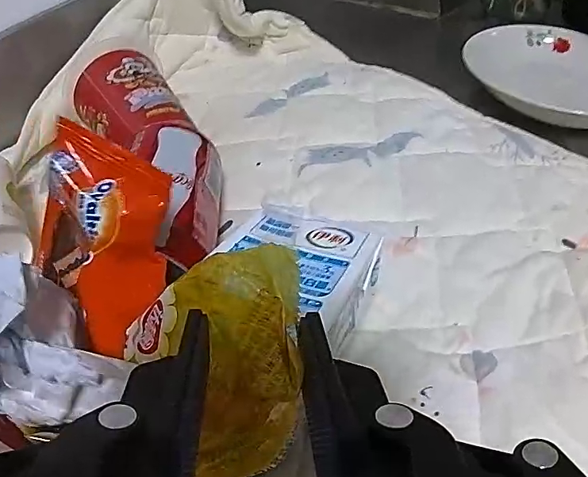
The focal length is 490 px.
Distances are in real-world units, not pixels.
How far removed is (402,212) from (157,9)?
0.317 meters

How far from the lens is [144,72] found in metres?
0.335

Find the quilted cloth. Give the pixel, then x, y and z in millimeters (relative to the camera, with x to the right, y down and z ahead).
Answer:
(528, 236), at (135, 1, 258)

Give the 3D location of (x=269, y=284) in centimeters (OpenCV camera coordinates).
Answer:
(-0.7, 1.2, 13.3)

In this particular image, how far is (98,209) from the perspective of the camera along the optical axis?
0.581ft

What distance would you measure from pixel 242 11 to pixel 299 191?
0.222m

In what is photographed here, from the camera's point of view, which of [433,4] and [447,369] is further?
[433,4]

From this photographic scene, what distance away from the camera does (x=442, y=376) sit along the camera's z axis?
0.207 m

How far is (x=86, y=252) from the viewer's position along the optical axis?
17.3 centimetres

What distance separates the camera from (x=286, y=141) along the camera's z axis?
1.170 feet

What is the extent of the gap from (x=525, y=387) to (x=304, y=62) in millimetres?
361

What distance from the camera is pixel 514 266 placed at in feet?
0.804

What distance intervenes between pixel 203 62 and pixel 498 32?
11.88 inches

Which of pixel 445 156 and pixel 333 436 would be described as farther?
pixel 445 156

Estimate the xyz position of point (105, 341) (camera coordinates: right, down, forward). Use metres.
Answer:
(-0.064, 0.036, 0.156)

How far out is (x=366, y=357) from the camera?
0.220 m

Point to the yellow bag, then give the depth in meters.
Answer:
(243, 339), 0.122 meters

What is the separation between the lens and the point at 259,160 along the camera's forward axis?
1.123 ft

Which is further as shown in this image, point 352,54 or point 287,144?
point 352,54
